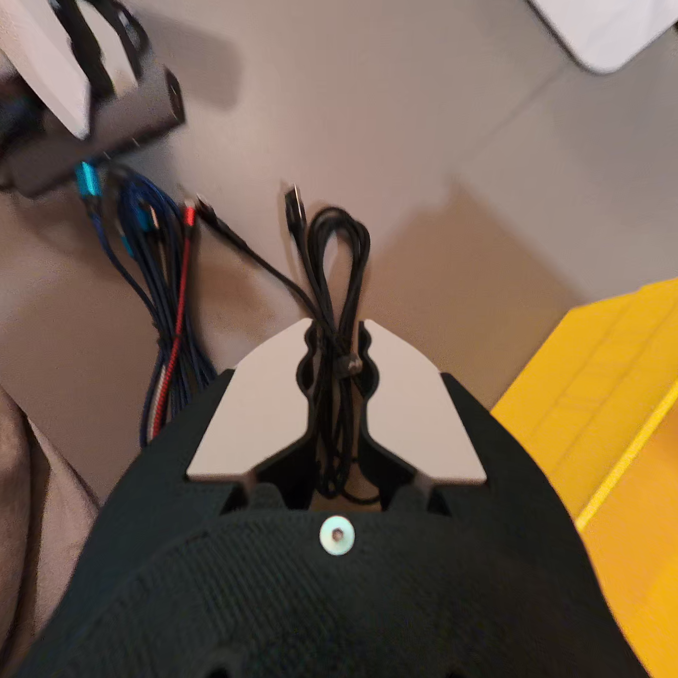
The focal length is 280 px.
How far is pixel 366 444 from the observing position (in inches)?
2.89

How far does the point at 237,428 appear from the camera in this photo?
0.245 feet

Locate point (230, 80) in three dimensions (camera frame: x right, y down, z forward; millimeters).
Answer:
(-77, -184, 203)

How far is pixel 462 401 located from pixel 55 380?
9.40 inches

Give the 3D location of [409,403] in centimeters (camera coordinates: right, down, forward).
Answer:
(2.1, 1.9, 8.3)

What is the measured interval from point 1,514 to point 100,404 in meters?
0.116

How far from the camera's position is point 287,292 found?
0.201 m

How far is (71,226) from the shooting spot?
0.187m

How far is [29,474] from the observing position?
220mm

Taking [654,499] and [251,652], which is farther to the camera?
[654,499]

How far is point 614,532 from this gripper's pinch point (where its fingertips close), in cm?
27.4

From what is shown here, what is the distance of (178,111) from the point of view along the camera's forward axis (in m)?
0.122

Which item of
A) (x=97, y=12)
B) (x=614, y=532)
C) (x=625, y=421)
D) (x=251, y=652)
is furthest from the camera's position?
(x=614, y=532)

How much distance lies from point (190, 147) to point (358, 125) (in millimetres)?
121

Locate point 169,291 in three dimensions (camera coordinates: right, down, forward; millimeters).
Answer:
(-107, -30, 179)

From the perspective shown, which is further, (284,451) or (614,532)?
(614,532)

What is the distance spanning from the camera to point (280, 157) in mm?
204

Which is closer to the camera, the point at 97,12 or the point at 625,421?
the point at 625,421

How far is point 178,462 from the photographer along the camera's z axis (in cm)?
6.6

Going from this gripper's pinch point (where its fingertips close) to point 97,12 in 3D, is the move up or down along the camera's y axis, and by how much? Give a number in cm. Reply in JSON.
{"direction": "up", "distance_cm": 17.4}

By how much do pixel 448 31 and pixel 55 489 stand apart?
0.477 meters

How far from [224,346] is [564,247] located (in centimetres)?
27.0

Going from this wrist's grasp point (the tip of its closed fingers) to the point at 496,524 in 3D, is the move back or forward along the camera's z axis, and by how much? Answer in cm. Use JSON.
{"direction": "back", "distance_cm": 9.0}

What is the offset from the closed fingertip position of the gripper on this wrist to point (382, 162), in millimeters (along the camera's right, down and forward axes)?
(33, -125, 67)

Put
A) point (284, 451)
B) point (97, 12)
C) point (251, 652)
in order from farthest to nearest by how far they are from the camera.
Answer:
point (97, 12) → point (284, 451) → point (251, 652)

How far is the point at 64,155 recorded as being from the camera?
0.137m

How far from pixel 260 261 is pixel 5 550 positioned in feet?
0.892
